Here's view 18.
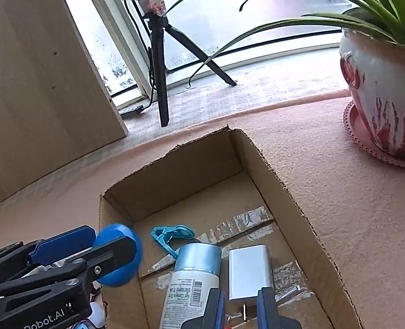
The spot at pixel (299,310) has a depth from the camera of 19.3 cm.
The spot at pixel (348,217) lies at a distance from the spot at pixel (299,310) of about 10.7 cm.
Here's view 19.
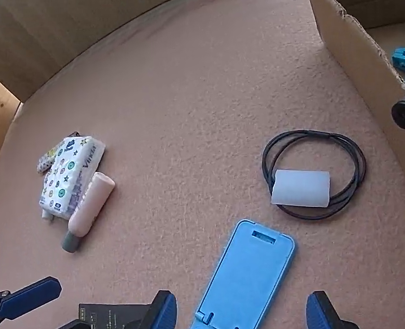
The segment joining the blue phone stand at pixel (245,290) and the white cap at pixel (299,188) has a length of 6.1 cm.
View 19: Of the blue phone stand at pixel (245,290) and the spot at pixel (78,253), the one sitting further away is the spot at pixel (78,253).
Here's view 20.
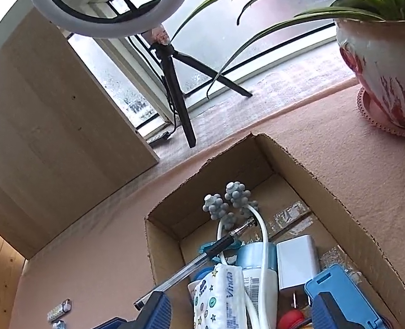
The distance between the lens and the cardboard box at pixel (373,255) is 15.8 cm.
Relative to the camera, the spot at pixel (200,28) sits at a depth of 54.8 cm.
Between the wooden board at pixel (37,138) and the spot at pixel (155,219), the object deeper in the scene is the wooden board at pixel (37,138).
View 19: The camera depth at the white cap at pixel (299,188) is 13.5 cm.
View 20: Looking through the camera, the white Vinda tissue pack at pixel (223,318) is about 16.9 cm away.
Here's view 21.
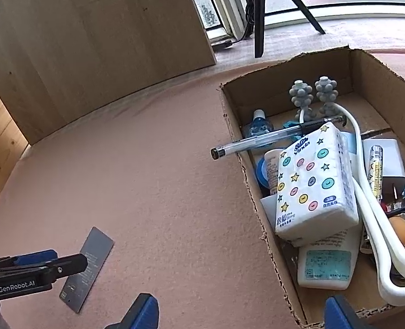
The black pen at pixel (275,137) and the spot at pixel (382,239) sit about 12.2 cm from each other.
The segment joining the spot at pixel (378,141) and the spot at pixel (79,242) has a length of 35.7 cm.
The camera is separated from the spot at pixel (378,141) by 21.5 cm.
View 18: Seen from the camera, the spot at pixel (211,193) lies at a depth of 32.0 cm.
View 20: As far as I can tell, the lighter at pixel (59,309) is 41.3 cm from the camera.
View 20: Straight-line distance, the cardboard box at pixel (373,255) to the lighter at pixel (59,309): 50.4 cm.
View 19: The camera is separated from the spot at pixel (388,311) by 9.6 cm.
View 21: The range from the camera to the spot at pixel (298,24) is 53.0 cm.
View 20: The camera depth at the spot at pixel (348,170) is 28.1 cm.
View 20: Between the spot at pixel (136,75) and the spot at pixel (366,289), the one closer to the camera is the spot at pixel (366,289).
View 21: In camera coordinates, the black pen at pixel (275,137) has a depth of 22.3 cm.
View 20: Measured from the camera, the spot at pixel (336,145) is 31.7 cm away.
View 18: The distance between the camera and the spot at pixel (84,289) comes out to 12.1 cm.
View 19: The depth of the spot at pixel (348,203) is 13.1 cm.
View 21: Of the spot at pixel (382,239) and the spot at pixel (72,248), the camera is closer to the spot at pixel (382,239).
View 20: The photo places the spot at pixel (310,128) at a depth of 36.2 cm.
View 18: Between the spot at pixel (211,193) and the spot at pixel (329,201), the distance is 13.3 cm.
